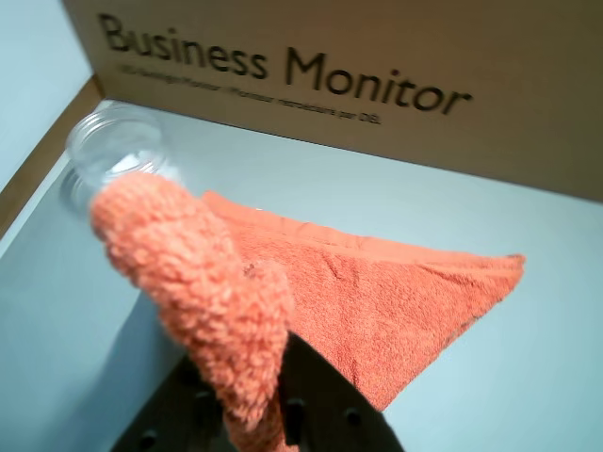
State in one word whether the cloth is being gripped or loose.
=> Gripped
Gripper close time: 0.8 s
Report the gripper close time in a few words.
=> 0.8 s
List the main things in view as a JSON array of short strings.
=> ["cloth", "clear container", "cardboard box", "black gripper", "table surface"]
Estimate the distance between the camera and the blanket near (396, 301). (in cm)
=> Depth: 21.2 cm.
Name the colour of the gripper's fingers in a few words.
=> Black
